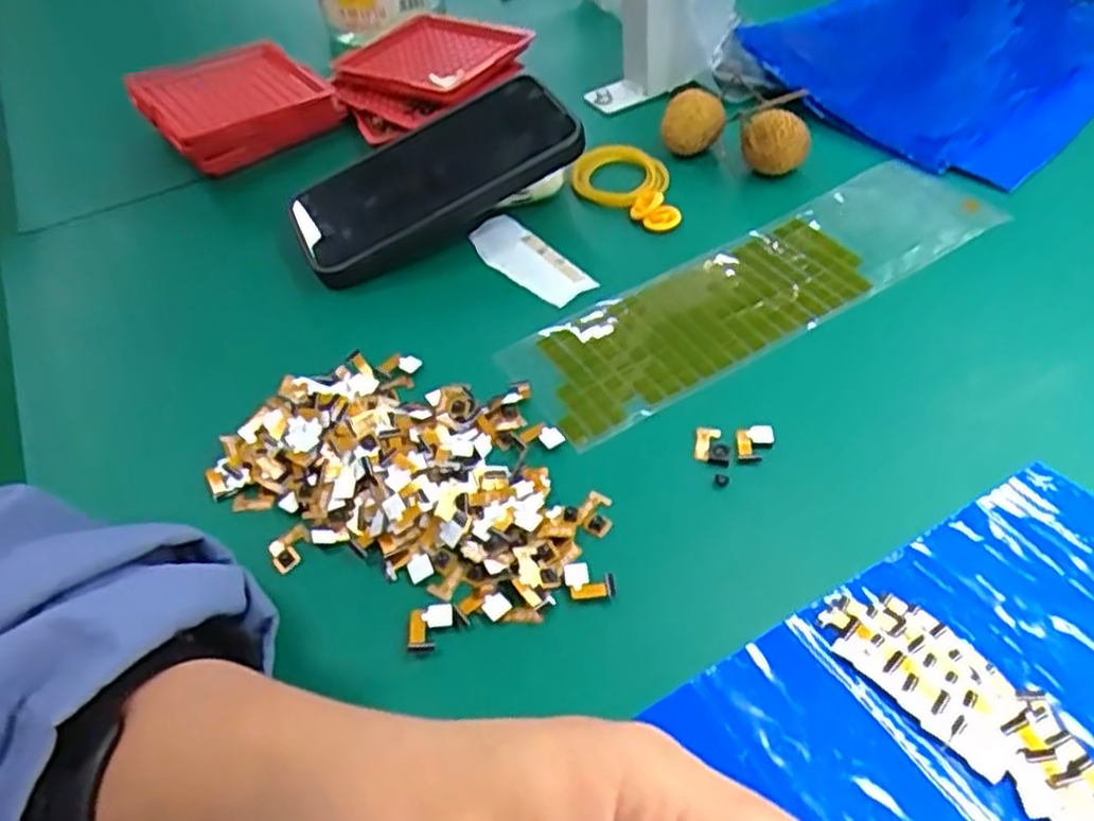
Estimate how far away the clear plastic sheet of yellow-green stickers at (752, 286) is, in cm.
41.1
